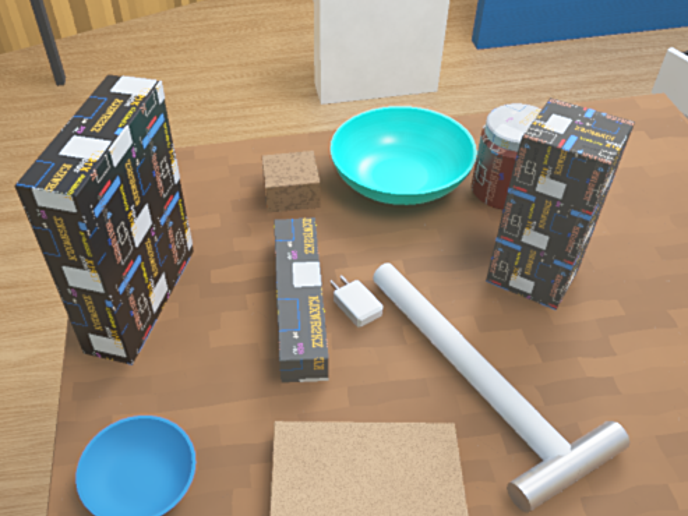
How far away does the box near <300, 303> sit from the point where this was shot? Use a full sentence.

The box near <300, 303> is at a depth of 69.9 centimeters.

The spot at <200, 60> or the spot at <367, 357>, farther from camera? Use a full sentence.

From the camera's viewpoint, the farther of the spot at <200, 60> and the spot at <367, 357> is the spot at <200, 60>.

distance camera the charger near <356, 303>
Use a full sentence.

Relative to the camera, the charger near <356, 303> sits at a depth of 72.8 centimeters.

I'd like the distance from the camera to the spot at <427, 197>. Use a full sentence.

From the lens, the spot at <427, 197> is about 81.2 centimeters away.

